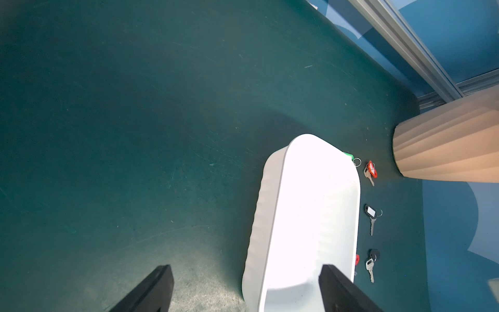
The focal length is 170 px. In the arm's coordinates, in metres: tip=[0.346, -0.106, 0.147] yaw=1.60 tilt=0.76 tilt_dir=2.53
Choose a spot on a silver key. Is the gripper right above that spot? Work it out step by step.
Silver key: at (369, 263)
Spot straight below the gripper: (192, 220)
Error right in the image ~ 0.385 m
Error up in the image ~ -0.120 m
Image right, in the arm's axes = (cos(yaw), sin(yaw)) = (cos(1.60), sin(1.60)) = (-0.029, 1.000)
Image up, in the arm's axes = (-sin(yaw), cos(yaw)) = (-1.000, -0.029)
Move = error right * image right + error up * image up = 0.385 * (-0.029, 1.000) + (-0.120) * (-1.000, -0.029) = (0.109, 0.388) m
Target = tip + move = (0.346, -0.106) + (0.109, 0.388) = (0.455, 0.282) m
Length of the move = sqrt(0.109**2 + 0.388**2) = 0.403 m
Lined up (within 0.02 m)? 0.403 >= 0.02, so no
